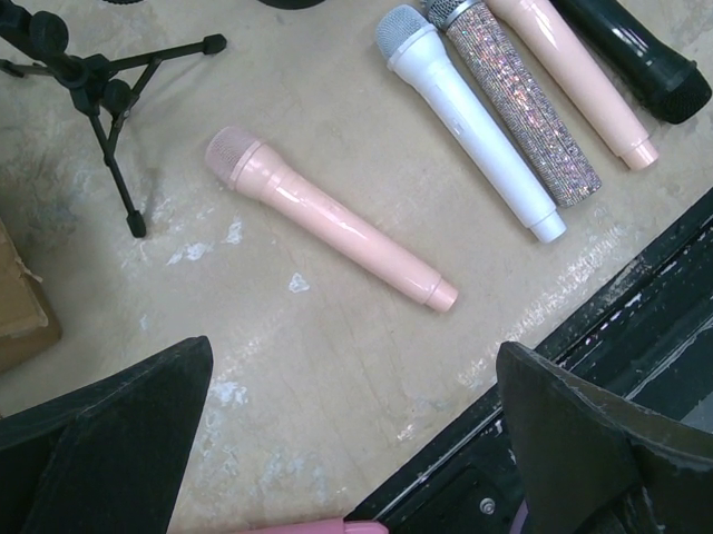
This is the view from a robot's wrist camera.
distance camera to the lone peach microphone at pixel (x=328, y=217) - 386 mm.
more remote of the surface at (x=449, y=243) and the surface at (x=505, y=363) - The surface at (x=449, y=243).
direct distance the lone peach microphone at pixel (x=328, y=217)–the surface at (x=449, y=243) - 113 mm.
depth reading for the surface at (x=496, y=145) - 396 mm.
